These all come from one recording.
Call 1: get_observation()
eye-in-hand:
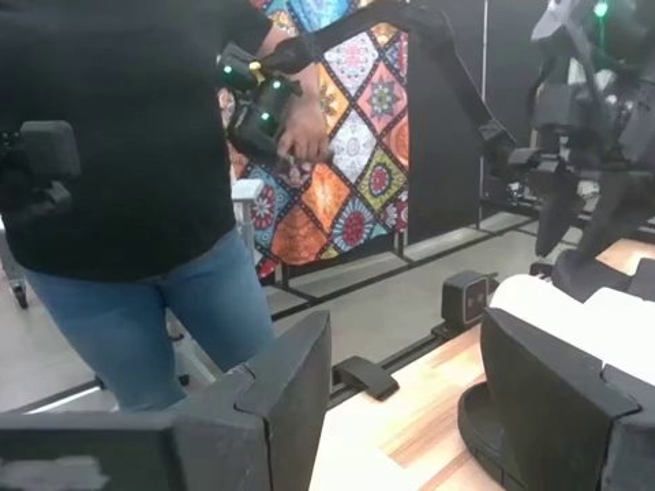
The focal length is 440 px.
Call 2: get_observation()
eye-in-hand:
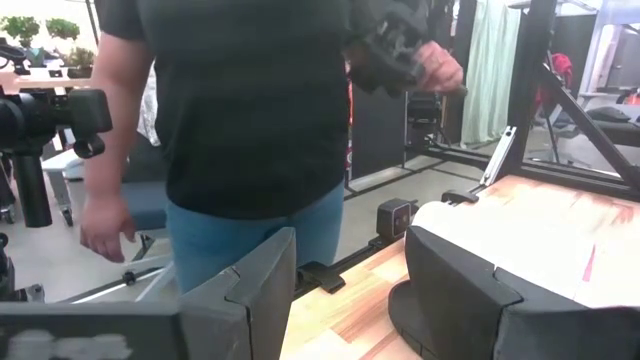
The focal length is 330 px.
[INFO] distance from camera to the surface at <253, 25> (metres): 0.43
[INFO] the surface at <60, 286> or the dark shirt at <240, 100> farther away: surface at <60, 286>
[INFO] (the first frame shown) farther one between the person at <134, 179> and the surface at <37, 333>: surface at <37, 333>
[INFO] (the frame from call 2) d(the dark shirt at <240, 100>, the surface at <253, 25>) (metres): 0.10
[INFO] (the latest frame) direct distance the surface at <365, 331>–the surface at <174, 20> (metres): 0.43
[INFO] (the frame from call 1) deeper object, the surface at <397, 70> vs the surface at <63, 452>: surface at <397, 70>
